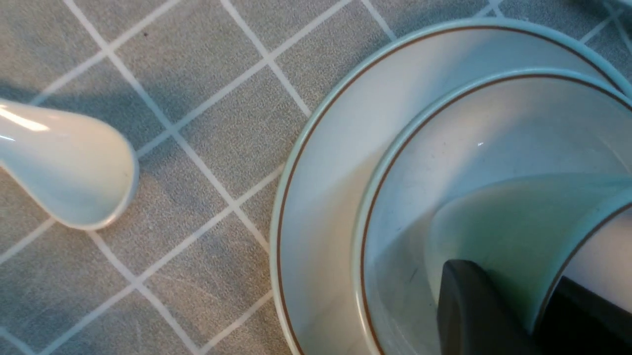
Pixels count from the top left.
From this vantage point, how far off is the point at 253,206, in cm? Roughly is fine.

That's 17 cm.

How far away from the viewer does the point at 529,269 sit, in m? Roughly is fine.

Maybe 0.10 m.

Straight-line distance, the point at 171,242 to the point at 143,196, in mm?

Roughly 20 mm in a straight line.

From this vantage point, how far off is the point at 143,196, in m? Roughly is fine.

It's roughly 0.17 m from the lens.

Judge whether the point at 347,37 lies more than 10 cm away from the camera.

yes

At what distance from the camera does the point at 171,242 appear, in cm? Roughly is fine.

About 17 cm.

